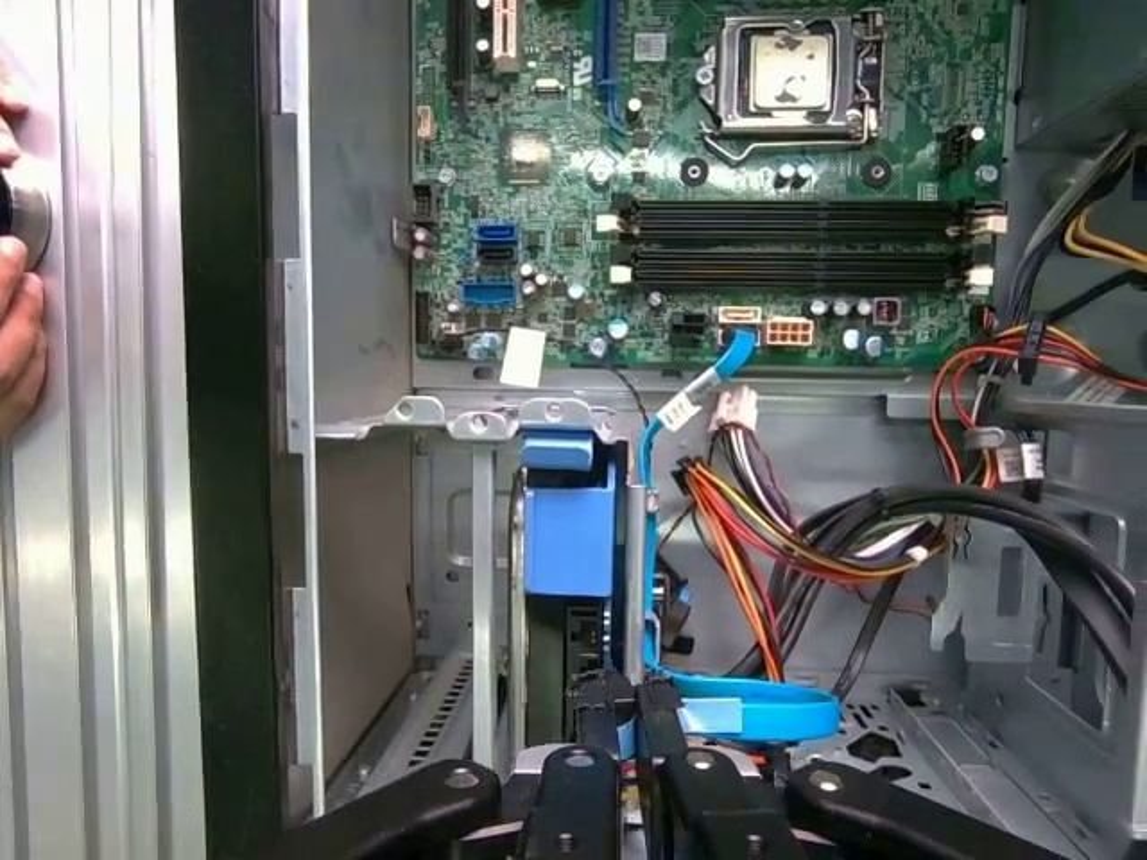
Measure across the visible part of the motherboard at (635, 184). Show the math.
Physical size: about 25.0 cm
Opposite edges: (416, 184), (1000, 184)
Apparent size = 1000 - 416 = 584 px
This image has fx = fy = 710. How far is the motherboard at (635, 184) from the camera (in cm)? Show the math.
Depth = focal length * physical size / apparent size = 710 * 25.0 / 584 = 30.4 cm
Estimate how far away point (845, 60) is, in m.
0.29
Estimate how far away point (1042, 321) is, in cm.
26.8
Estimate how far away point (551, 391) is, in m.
0.33
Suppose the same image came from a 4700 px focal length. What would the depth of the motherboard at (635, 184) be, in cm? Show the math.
Depth = focal length * physical size / apparent size = 4700 * 25.0 / 584 = 201.2 cm
